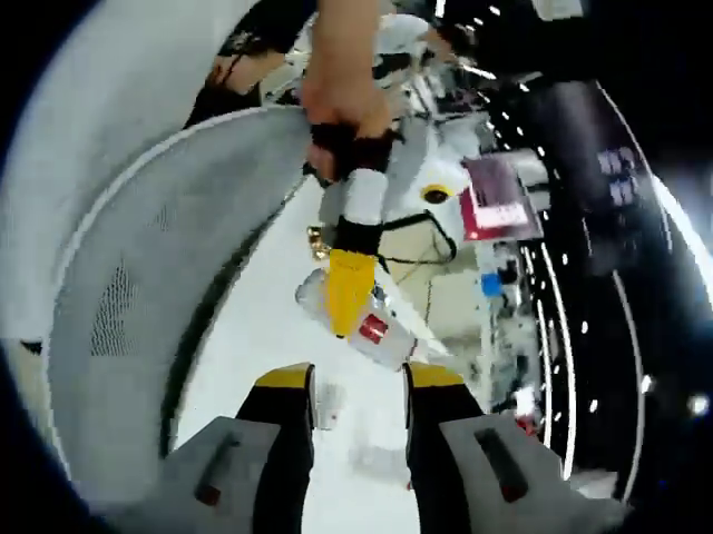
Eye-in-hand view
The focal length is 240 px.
### From where this photo was taken, how far away is the spot at pixel column 373, row 442 in cm?
The spot at pixel column 373, row 442 sits about 41.7 centimeters away.

### Which one is farther, camera-wise: the spot at pixel column 353, row 96 or the spot at pixel column 298, row 206?
It would be the spot at pixel column 298, row 206.

### What's the distance to the spot at pixel column 420, row 284 from the camera position in cm?
Estimated at 290.8 centimeters.

### What's the camera's distance to the spot at pixel column 496, row 358 in cm?
I'd estimate 443.9 centimeters.

### What's the depth to the spot at pixel column 362, row 460 in cm?
The spot at pixel column 362, row 460 sits about 36.9 centimeters away.

